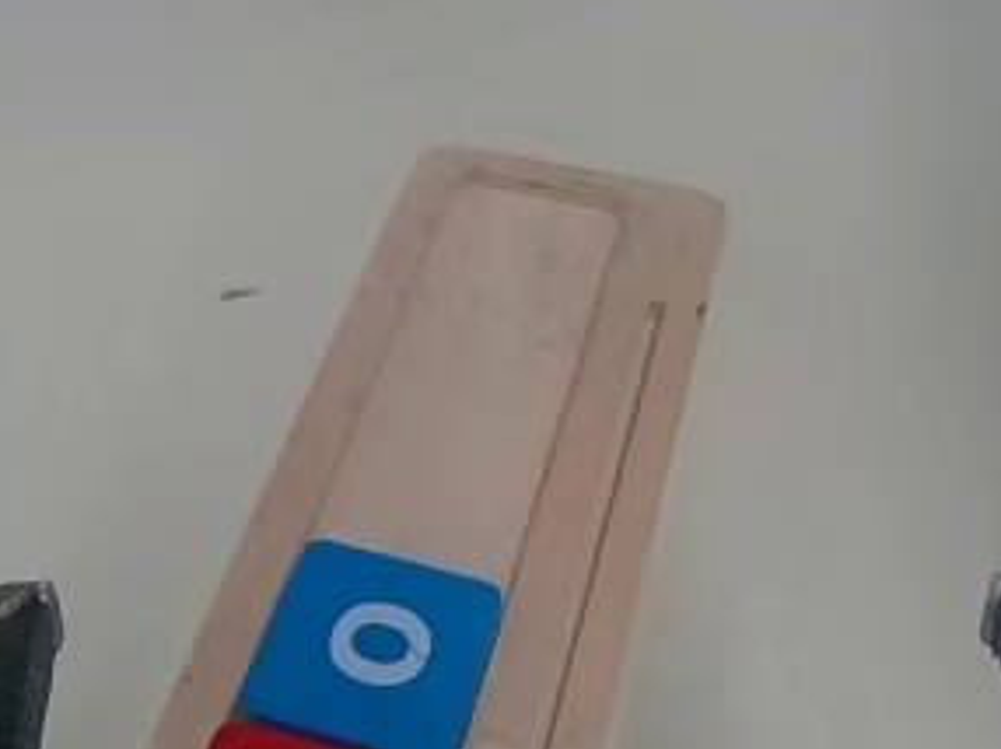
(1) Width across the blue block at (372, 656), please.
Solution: 28 millimeters
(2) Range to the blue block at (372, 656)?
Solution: 172 millimeters
